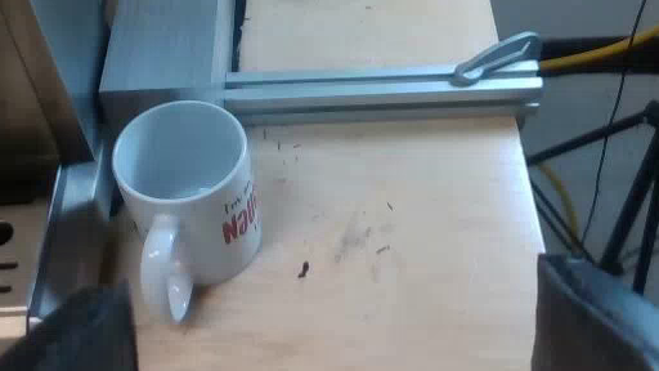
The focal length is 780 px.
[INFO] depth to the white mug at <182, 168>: 54 centimetres.
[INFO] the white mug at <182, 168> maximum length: 12 centimetres.
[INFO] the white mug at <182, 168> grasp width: 7 centimetres.
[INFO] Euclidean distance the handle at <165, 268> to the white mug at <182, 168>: 10 centimetres.
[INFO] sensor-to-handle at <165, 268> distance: 45 centimetres.
